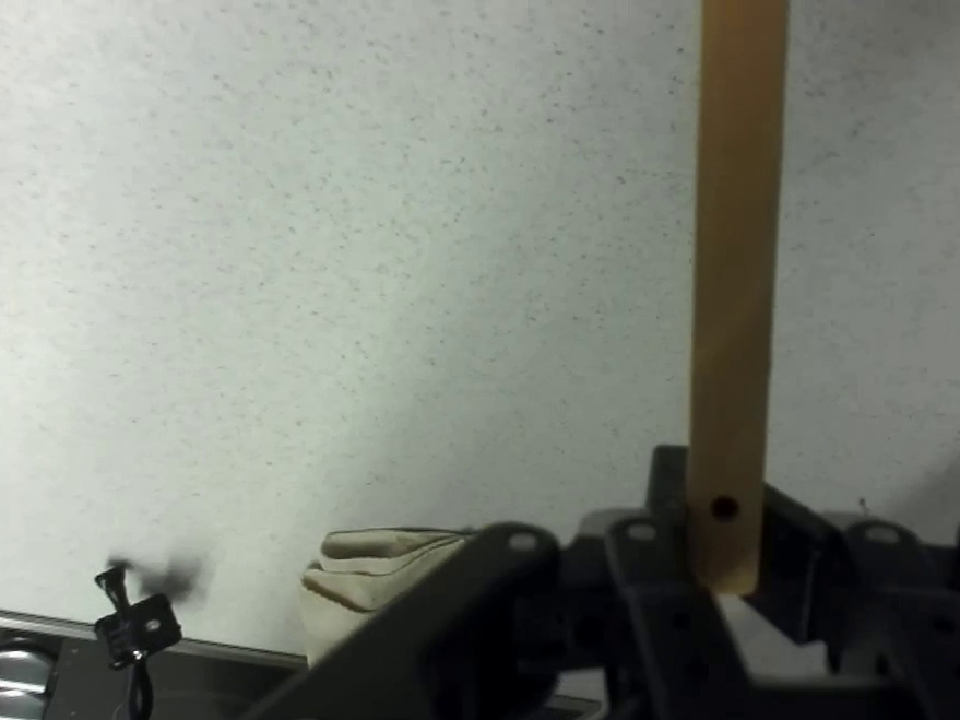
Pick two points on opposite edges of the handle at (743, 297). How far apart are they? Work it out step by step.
Actual span ≈ 1.2 cm
Opposite edges: (693, 296), (773, 298)
Span in the image = sqrt((773 - 693)^2 + (298 - 296)^2) = 80 px
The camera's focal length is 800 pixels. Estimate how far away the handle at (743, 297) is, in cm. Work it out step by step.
Depth = focal length * actual span / span in the image = 800 * 1.2 / 80 = 12.0 cm
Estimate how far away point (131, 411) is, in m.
0.418
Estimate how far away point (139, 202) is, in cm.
32.6
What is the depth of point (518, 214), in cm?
34.0
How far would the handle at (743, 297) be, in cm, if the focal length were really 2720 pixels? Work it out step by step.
Depth = focal length * actual span / span in the image = 2720 * 1.2 / 80 = 40.8 cm
